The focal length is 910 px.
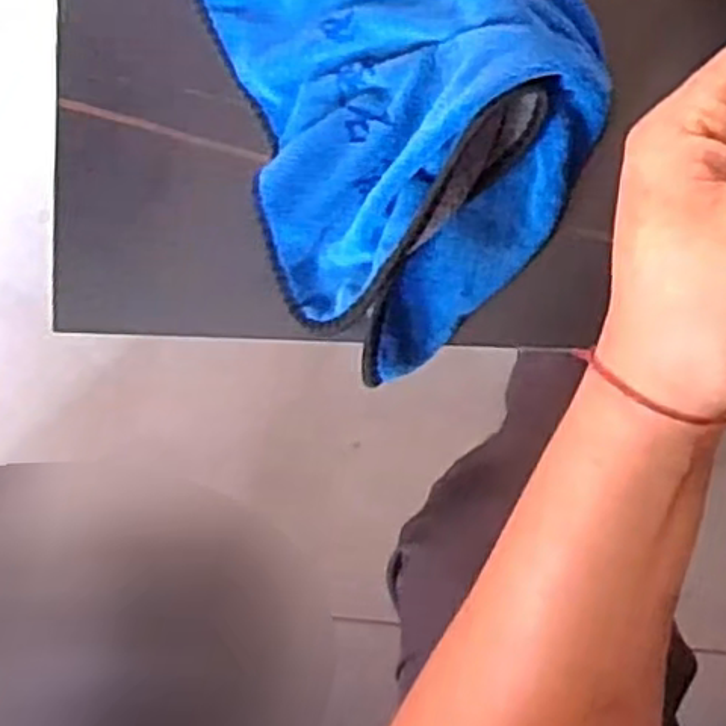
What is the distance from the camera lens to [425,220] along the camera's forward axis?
41.0 centimetres

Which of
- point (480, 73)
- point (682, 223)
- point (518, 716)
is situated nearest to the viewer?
point (682, 223)

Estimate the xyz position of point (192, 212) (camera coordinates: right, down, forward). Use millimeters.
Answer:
(-100, -90, 541)

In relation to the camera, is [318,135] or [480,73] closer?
[480,73]

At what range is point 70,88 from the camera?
528 millimetres

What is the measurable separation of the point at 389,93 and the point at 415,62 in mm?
20

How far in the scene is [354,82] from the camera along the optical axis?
0.45 meters

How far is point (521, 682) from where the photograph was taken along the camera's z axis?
1.070ft

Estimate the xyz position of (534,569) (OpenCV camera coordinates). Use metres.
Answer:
(0.060, 0.070, 0.324)

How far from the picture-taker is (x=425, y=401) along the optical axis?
1002 millimetres

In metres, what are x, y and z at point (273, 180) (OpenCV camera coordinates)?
(-0.044, -0.091, 0.448)

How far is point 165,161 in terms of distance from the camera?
0.53 m

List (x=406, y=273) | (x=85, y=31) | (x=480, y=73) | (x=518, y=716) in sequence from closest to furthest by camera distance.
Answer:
(x=518, y=716)
(x=480, y=73)
(x=406, y=273)
(x=85, y=31)

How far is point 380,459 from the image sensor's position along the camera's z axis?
39.61 inches

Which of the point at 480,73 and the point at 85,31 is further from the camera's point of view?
the point at 85,31

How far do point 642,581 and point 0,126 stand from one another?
40.56 inches

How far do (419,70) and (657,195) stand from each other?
0.20 metres

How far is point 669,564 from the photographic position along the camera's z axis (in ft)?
1.03

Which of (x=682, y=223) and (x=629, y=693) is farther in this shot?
(x=629, y=693)

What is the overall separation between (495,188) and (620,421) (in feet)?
0.59

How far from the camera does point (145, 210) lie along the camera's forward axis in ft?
1.76

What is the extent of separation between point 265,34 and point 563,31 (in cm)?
16.4

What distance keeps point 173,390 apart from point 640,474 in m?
0.83
